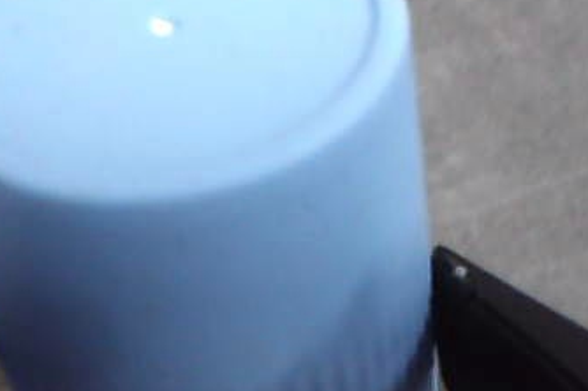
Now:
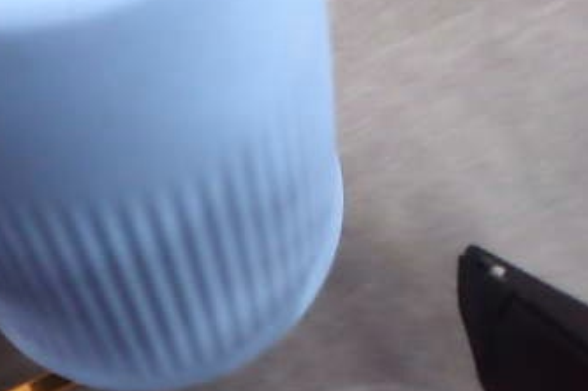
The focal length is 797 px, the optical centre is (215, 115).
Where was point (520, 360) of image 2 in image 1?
on the gripper
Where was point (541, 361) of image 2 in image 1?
on the gripper
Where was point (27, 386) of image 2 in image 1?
out of view
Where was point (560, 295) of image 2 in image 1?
on the gripper
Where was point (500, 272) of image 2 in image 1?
on the gripper
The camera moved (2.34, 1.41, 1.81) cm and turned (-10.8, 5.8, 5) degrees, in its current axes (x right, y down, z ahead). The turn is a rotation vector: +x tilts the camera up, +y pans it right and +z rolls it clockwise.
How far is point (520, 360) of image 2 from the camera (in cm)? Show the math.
In image 1: it moves with the camera, so can't triangulate
Depth by eye ≈ 11.2 cm
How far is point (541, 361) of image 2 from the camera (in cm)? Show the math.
In image 1: it moves with the camera, so can't triangulate
Depth by eye ≈ 10.6 cm
